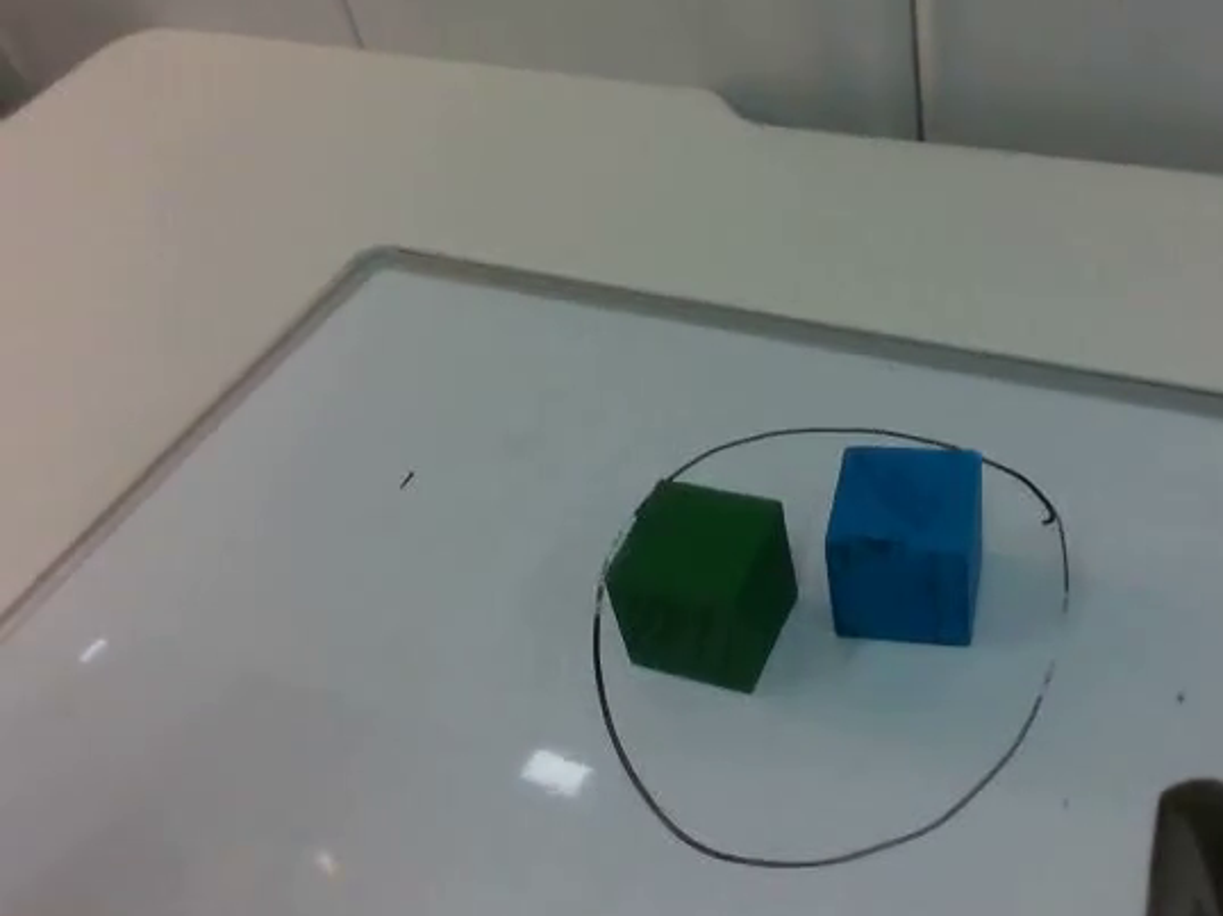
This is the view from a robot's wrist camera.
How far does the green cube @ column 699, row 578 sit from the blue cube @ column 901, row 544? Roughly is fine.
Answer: Approx. 0.07 m
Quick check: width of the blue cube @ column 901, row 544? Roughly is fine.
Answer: Approx. 0.05 m
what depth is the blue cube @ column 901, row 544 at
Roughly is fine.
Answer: Approx. 0.46 m
